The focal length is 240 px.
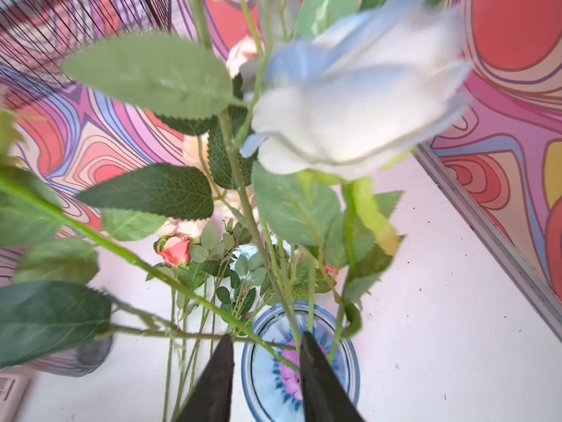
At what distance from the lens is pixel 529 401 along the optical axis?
1.072 feet

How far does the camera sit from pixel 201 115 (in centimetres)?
8.5

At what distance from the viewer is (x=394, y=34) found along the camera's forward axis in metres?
0.059

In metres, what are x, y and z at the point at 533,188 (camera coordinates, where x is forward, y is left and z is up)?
(0.393, -0.381, 0.032)

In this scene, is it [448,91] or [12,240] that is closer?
[448,91]

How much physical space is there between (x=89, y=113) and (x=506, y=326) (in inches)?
31.72

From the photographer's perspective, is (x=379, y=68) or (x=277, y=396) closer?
(x=379, y=68)

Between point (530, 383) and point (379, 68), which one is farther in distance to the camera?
point (530, 383)

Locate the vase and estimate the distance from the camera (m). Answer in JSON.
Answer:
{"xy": [347, 365], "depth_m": 0.198}

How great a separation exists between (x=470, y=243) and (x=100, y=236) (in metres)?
0.525

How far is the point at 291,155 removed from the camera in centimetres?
7.8

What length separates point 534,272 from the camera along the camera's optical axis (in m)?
0.435

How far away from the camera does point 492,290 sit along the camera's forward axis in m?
0.393

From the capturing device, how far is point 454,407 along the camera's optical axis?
0.335m

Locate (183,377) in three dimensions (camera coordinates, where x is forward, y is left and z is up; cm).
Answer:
(41.4, 17.9, -28.2)

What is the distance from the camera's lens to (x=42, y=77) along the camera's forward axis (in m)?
0.393

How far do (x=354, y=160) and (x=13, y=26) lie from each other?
0.575 m

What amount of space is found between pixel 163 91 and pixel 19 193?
0.337ft
